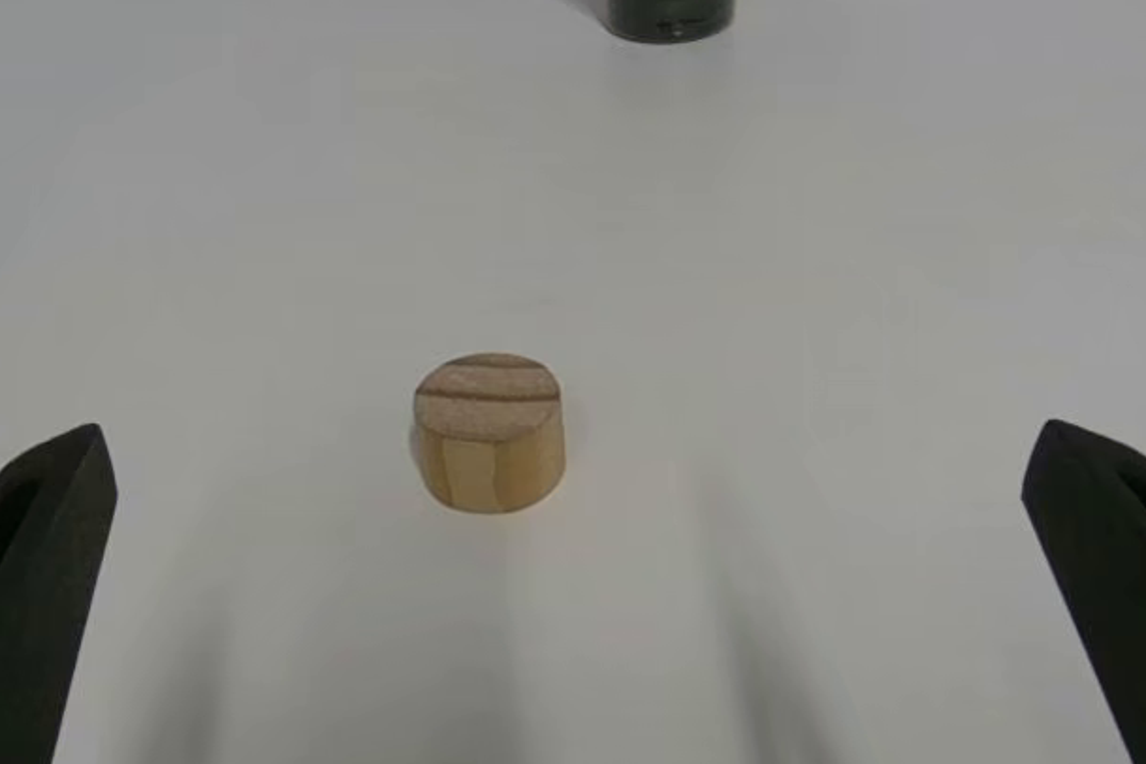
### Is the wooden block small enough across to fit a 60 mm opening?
Yes.

